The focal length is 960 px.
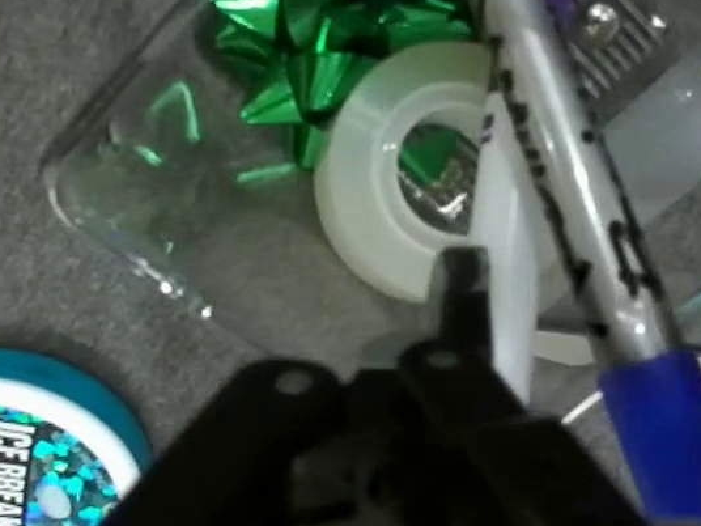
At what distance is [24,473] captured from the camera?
0.27 meters

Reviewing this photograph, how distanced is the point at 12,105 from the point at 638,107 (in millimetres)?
149

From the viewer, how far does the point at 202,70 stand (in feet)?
0.75

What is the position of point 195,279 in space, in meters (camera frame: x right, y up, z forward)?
(-0.040, -0.004, 0.259)

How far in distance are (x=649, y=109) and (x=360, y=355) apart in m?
0.10

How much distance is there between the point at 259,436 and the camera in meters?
0.11

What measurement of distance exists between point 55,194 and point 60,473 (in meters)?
0.07

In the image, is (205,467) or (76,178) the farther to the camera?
(76,178)

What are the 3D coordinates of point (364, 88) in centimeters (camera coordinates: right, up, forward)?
(0.3, 3.6, 19.6)

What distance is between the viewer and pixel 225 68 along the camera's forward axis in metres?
0.23

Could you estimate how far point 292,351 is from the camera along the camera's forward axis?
27.0cm

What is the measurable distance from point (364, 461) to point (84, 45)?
146 mm

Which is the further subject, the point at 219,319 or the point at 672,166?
the point at 219,319

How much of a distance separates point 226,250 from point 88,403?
55mm

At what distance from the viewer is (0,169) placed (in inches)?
9.61

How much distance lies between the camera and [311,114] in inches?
7.93

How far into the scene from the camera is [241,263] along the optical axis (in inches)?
10.04

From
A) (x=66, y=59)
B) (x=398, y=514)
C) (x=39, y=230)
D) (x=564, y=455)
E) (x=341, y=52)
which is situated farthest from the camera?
(x=39, y=230)

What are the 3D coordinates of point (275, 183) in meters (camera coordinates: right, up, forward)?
(-0.018, 0.020, 0.241)

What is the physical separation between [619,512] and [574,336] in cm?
17.3

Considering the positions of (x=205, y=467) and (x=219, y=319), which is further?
(x=219, y=319)

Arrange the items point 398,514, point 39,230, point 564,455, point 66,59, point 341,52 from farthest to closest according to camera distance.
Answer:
point 39,230, point 66,59, point 341,52, point 398,514, point 564,455

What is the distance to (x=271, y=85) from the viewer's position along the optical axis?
0.688 feet
